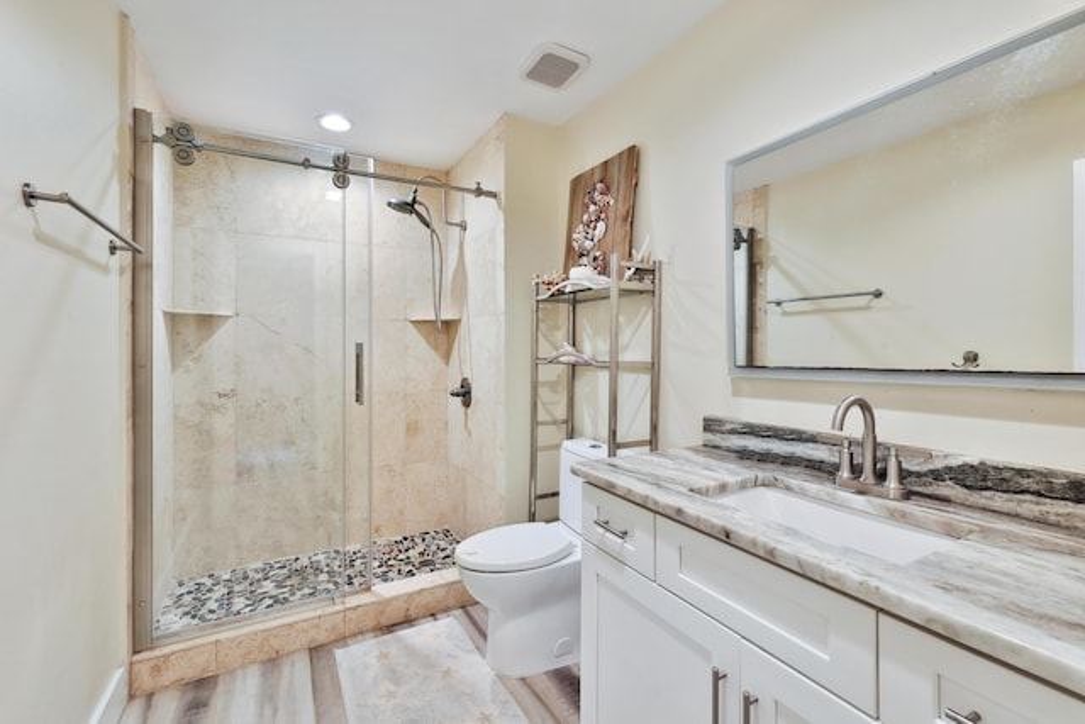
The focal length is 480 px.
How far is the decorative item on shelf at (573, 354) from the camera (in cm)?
201.6
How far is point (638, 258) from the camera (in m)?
1.85
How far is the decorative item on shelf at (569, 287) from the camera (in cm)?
189.6
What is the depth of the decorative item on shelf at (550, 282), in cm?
213.9
